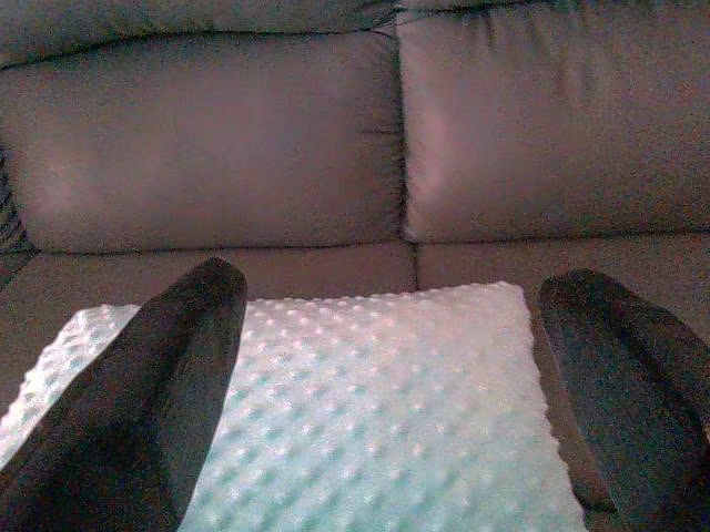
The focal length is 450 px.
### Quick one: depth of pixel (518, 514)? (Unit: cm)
About 25.2 cm from the camera.

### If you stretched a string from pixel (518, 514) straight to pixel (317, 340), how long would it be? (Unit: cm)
Just about 16.7 cm.

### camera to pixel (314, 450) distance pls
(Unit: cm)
That's 27.4 cm.

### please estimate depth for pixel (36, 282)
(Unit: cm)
I'd say 57.7 cm.

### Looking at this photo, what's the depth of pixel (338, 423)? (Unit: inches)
About 11.1 in from the camera.

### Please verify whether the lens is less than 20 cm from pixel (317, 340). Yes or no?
no

